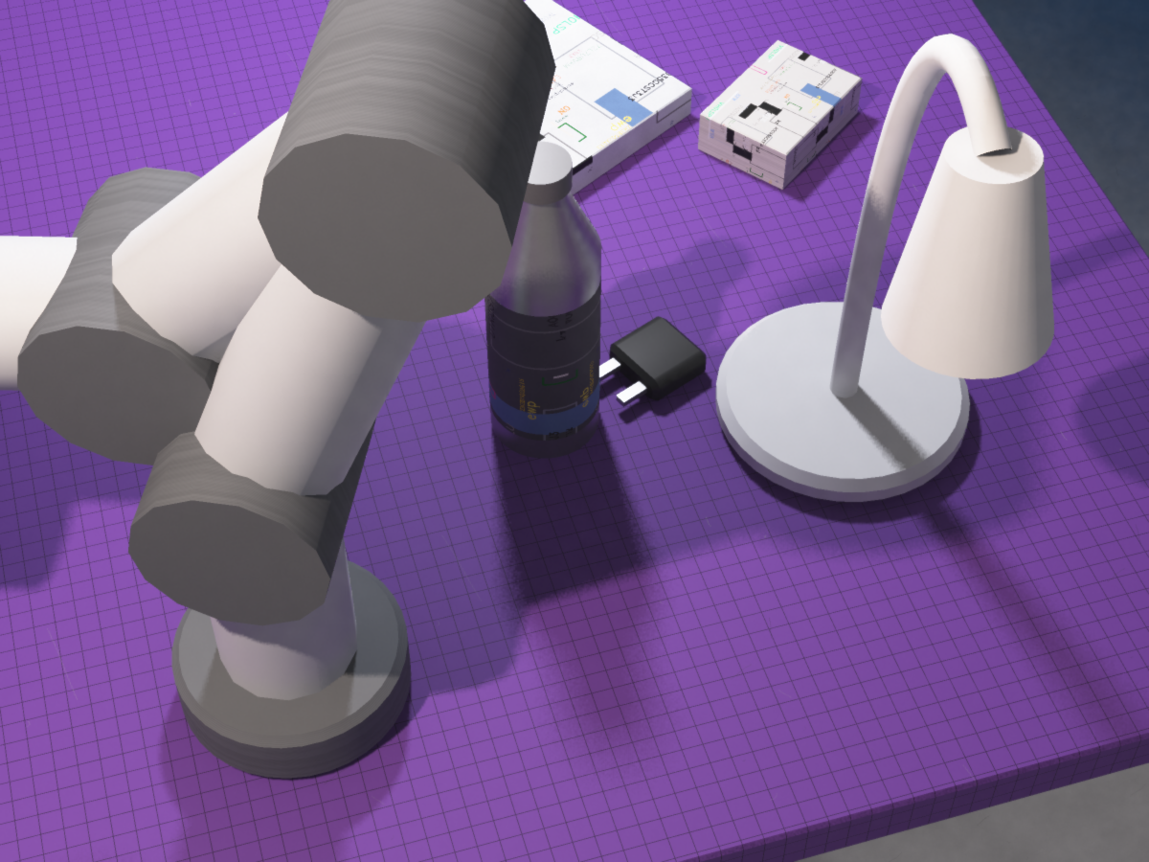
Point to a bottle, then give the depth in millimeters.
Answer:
(547, 320), 971 millimeters

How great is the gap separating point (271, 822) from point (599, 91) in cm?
51.4

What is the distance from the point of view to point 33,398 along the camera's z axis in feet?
2.659

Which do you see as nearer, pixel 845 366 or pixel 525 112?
pixel 525 112

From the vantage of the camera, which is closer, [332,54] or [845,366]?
[332,54]

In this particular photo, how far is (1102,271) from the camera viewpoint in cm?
114.2

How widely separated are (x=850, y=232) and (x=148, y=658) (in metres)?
0.477

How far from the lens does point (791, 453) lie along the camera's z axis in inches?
40.62

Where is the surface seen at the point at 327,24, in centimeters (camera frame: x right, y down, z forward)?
(-8.5, -14.0, 68.0)

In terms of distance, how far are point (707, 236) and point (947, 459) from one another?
0.702ft

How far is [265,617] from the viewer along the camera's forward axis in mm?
838

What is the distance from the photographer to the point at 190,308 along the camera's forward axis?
2.473 ft

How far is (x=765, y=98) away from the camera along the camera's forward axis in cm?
119.6

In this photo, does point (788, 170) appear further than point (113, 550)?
Yes

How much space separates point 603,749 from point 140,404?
284 millimetres

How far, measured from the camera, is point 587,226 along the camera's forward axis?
3.151ft

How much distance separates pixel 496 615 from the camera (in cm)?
98.8

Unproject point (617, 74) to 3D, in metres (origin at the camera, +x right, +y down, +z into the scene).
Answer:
(0.026, -0.221, 1.222)
